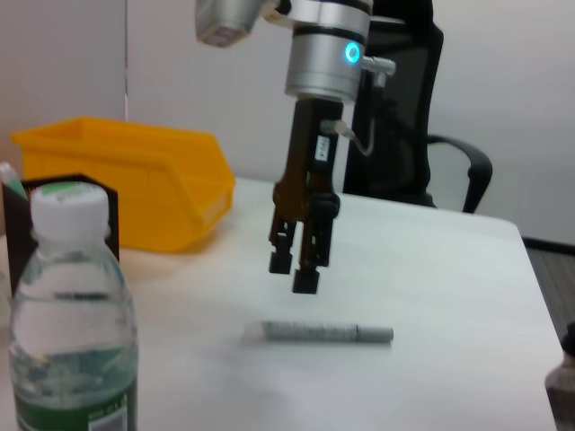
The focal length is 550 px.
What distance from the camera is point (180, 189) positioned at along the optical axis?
572 mm

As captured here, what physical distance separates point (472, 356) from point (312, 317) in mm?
142

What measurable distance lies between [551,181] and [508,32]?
26.56 inches

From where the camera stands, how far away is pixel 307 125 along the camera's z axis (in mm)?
392

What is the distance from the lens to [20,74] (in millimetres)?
671

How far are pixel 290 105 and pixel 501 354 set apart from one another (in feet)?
1.856

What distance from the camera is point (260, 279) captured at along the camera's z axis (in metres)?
0.577

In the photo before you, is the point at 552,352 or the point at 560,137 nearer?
the point at 552,352

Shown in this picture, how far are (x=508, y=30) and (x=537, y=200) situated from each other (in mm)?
756

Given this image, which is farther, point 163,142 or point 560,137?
point 560,137

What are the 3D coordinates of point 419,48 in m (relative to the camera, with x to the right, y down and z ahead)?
(0.464, -0.573, 1.855)

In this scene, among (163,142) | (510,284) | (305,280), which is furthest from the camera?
(163,142)

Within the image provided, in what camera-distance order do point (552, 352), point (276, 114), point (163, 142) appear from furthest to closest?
point (276, 114), point (163, 142), point (552, 352)

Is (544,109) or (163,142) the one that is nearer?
(163,142)

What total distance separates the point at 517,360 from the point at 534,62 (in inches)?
84.53

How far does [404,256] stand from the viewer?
670mm

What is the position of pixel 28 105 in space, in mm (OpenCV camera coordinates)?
(-318, -142, 696)

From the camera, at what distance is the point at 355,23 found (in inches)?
14.90

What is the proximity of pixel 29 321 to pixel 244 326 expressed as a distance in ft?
0.847

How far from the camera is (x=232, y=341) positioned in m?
0.464

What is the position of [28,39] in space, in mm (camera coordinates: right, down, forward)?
(-310, -219, 678)

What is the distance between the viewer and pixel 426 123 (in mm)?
1896

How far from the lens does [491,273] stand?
2.114ft
